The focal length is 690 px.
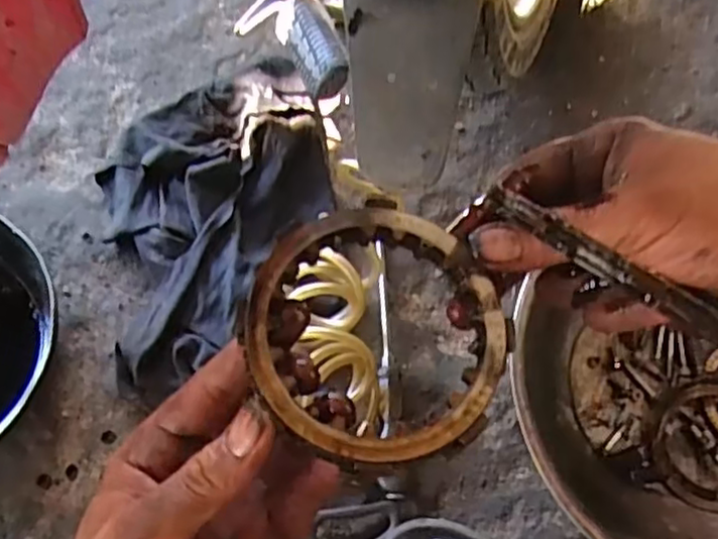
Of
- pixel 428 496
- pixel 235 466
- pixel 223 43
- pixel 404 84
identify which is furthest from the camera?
pixel 223 43

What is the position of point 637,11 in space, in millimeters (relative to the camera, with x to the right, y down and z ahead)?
(299, -277, 743)

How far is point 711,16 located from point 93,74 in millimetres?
659

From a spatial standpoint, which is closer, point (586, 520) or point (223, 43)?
point (586, 520)

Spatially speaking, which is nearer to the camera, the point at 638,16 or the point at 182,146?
the point at 182,146

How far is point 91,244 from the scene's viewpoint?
24.61 inches

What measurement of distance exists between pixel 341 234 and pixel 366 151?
147mm

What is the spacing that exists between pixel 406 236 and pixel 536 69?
50.4 cm

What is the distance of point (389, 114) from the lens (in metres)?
0.403

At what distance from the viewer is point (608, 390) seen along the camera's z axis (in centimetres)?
60.3

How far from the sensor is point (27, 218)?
63.4 cm

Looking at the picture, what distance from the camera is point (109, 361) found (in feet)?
1.930

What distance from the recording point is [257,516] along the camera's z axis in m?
0.285

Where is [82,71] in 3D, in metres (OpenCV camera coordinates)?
(-0.281, -0.201, 0.694)

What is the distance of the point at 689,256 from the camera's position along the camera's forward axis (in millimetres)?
258

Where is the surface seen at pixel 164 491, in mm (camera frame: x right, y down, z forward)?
(-70, 79, 246)

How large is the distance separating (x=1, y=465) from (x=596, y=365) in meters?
0.509

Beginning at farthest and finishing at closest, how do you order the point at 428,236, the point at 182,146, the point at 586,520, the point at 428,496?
1. the point at 182,146
2. the point at 428,496
3. the point at 586,520
4. the point at 428,236

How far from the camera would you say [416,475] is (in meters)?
0.572

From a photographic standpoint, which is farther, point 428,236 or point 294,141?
point 294,141

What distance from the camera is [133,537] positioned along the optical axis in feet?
0.773

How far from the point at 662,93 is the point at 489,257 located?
0.543 m
